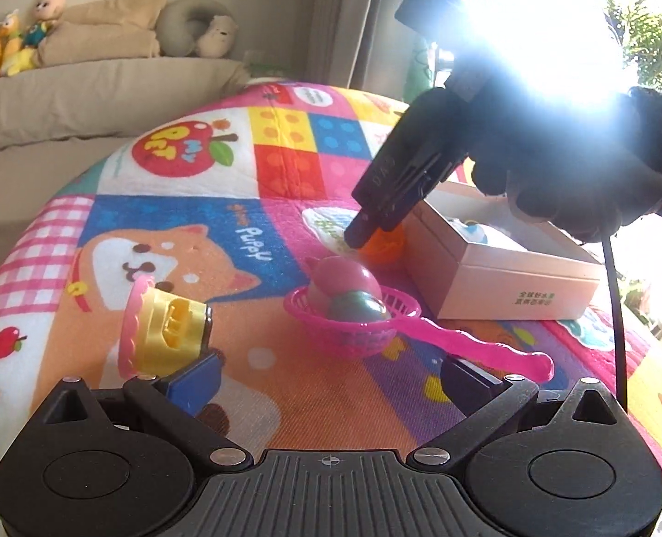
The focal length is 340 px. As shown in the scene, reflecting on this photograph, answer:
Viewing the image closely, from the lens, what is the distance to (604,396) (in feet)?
0.23

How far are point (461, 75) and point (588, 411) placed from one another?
0.15 m

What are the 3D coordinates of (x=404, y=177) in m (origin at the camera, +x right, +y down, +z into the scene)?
(0.038, -0.047, 0.173)

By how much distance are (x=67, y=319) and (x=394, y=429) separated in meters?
0.22

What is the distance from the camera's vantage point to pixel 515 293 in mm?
264

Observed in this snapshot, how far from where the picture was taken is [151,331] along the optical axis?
0.458 ft

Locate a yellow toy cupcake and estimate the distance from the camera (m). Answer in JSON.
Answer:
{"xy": [167, 328], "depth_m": 0.149}

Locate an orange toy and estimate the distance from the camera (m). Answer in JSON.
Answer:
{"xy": [385, 243], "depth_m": 0.327}

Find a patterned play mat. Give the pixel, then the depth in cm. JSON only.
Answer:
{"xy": [179, 190], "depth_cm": 37.0}

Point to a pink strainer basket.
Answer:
[350,319]

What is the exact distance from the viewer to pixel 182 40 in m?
0.93

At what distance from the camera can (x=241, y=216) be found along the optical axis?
36.8cm

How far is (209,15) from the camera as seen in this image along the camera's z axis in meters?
0.98

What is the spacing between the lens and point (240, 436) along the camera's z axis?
149 mm

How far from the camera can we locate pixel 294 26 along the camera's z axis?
1.16 m

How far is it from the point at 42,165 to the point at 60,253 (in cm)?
71.4

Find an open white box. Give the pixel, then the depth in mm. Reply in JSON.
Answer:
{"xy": [513, 283], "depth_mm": 257}

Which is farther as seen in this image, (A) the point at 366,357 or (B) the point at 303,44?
(B) the point at 303,44

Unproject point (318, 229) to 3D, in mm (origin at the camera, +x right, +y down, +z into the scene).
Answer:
(-13, -43, 374)

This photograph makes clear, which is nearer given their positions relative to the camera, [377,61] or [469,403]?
[469,403]

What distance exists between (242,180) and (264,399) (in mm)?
312

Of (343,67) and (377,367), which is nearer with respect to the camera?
(377,367)
